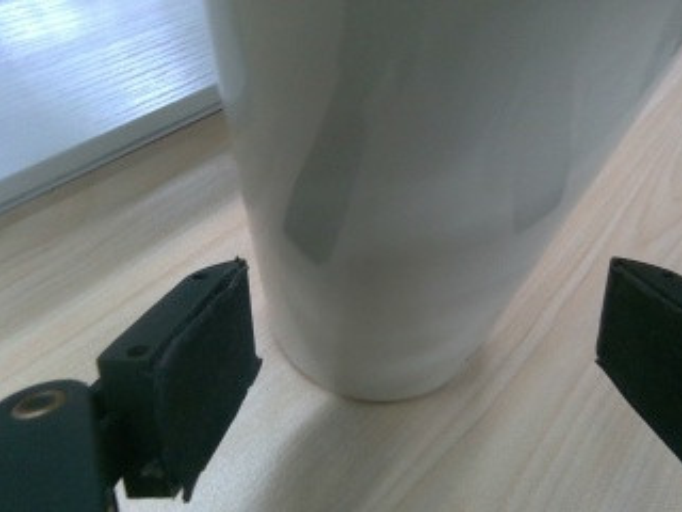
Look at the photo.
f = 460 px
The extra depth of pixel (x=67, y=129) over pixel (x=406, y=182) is 119 millimeters.
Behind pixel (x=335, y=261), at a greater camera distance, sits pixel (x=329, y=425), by 47 millimeters.
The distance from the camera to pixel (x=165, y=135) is 215 millimeters.
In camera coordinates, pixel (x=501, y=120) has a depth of 68 millimeters.
